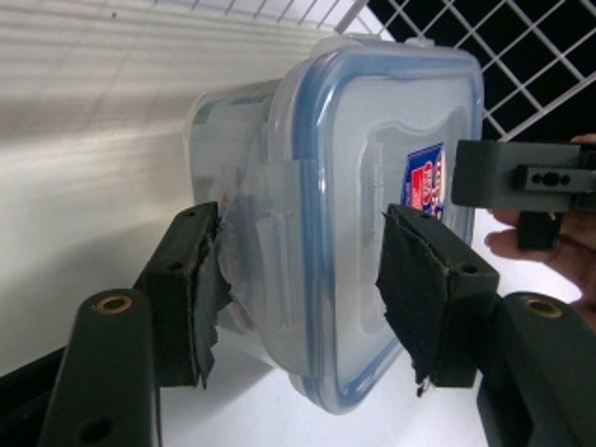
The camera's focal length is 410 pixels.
- camera distance pixel (582, 202) minus pixel (401, 190): 28 mm
- measured depth of pixel (84, 285): 113 mm
- camera range to pixel (568, 194): 149 mm
